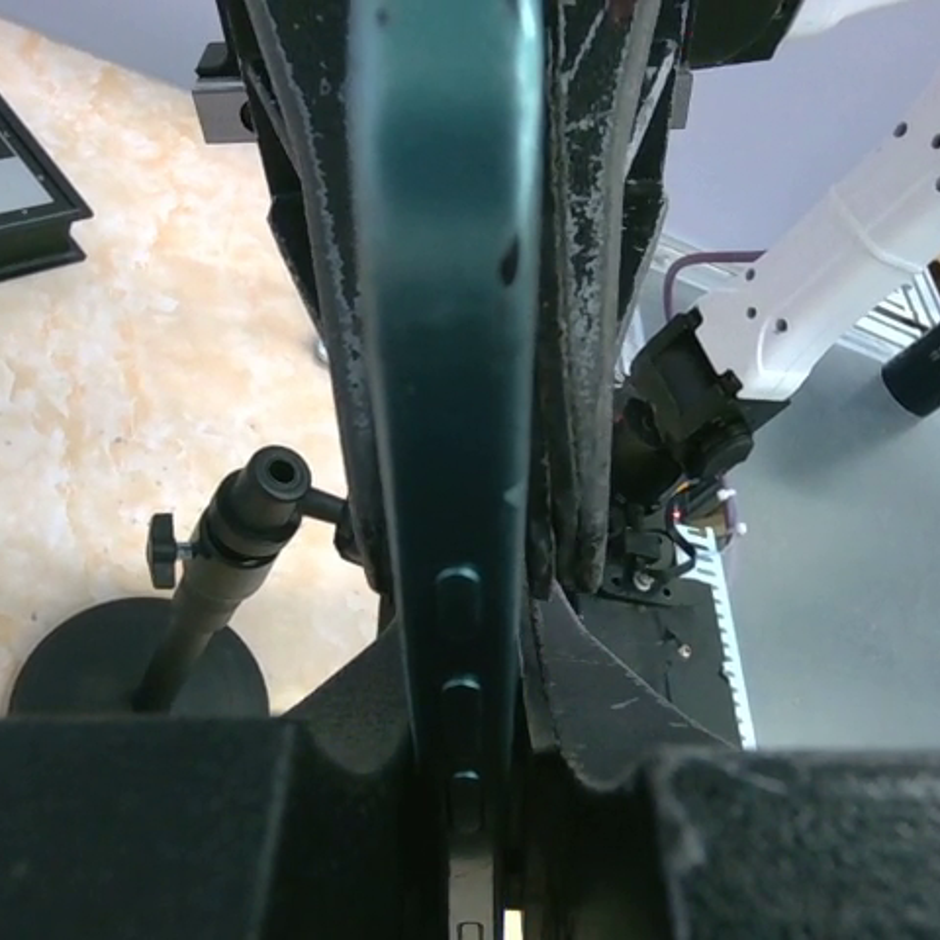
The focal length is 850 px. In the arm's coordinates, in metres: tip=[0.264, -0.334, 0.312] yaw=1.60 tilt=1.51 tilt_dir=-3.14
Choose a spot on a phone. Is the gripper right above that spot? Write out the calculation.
Phone: at (447, 294)
Going straight down, the gripper lands at: (210, 883)
Gap right in the image: about -0.042 m (as if seen from straight overhead; perspective puts the point's pixel right of the landing spot)
Gap up in the image: about -0.035 m (as if seen from straight overhead; perspective puts the point's pixel above the landing spot)
Image right, in the arm's axes = (cos(yaw), sin(yaw)) = (cos(1.60), sin(1.60)) = (-0.029, 1.000)
Image up, in the arm's axes = (-sin(yaw), cos(yaw)) = (-1.000, -0.029)
Move = gap right * image right + gap up * image up = -0.042 * (-0.029, 1.000) + (-0.035) * (-1.000, -0.029) = (0.036, -0.041) m
New position = tip + move = (0.264, -0.334) + (0.036, -0.041) = (0.300, -0.375) m
Length of the move = sqrt(0.036^2 + (-0.041)^2) = 0.055 m
Lined up (within 0.02 m)? 0.055 >= 0.02, so no
